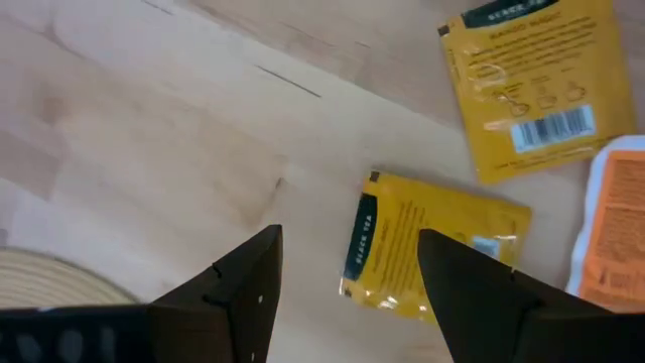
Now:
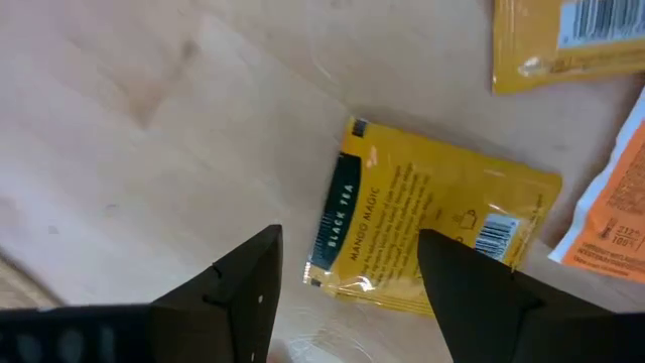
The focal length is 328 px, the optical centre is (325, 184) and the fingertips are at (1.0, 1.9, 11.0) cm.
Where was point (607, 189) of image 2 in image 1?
[591, 244]
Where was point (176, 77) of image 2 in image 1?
[272, 199]
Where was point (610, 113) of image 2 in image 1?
[574, 187]
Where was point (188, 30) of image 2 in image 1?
[278, 172]
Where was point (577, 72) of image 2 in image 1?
[537, 165]
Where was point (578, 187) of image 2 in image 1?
[568, 244]
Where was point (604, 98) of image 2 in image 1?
[566, 177]
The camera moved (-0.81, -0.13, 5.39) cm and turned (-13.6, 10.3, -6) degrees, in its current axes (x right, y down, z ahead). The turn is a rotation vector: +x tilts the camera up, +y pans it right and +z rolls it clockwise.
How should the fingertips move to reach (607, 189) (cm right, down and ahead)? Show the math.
Same point in image 1: (591, 244)
Lens distortion: small
Corrected for the turn = (591, 244) rotated by (13.6, -10.3, 6) degrees = (498, 184)
Parallax in x = 498 - 607 = -109 px
Pixels from centre = 498 - 325 = 173 px
Depth = (focal length · move right - pixels from centre · move ahead) / parallax = (328 · (-0.81) - 173 · 5.39) / (-109) = (-265.68 - 932.47) / (-109) = -1198.15 / (-109) = 11.0 cm
Right of the camera = (x - centre x) · depth / focal length = (607 - 325) · 11.0 / 328 = 9.5 cm
Down from the camera = (y - centre y) · depth / focal length = (189 - 184) · 11.0 / 328 = 0.2 cm
Offset = (right, down, depth) - fingertips = (9.5, 0.2, 11.0) - (1.0, 1.9, 11.0) = (8.5, -1.7, 0.0) cm
Between the fingers? no
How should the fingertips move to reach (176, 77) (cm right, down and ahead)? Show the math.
Same point in image 1: (272, 199)
Lens distortion: small
Corrected for the turn = (272, 199) rotated by (13.6, -10.3, 6) degrees = (210, 110)
Parallax in x = 210 - 176 = 34 px
Pixels from centre = 210 - 325 = -115 px
Depth = (focal length · move right - pixels from centre · move ahead) / parallax = (328 · (-0.81) - (-115) · 5.39) / 34 = (-265.68 - (-619.85)) / 34 = 354.17 / 34 = 10.4 cm
Right of the camera = (x - centre x) · depth / focal length = (176 - 325) · 10.4 / 328 = -4.7 cm
Down from the camera = (y - centre y) · depth / focal length = (77 - 184) · 10.4 / 328 = -3.4 cm
Offset = (right, down, depth) - fingertips = (-4.7, -3.4, 10.4) - (1.0, 1.9, 11.0) = (-5.7, -5.3, -0.6) cm
Between the fingers? no
